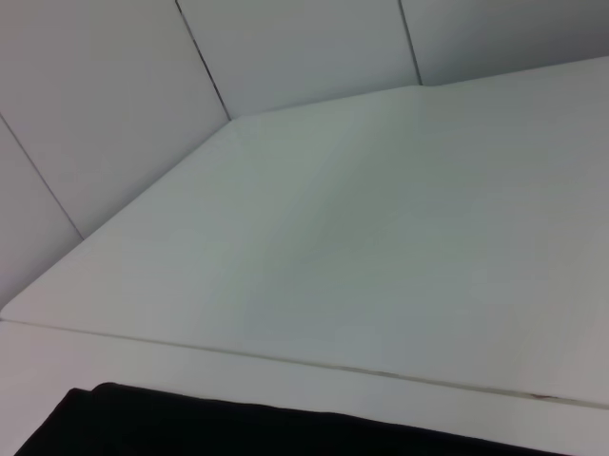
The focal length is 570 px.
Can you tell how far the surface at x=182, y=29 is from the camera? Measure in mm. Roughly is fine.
1043 mm
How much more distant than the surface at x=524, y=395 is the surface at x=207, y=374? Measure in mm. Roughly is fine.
134 mm
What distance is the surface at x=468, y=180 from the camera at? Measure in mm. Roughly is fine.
618 mm
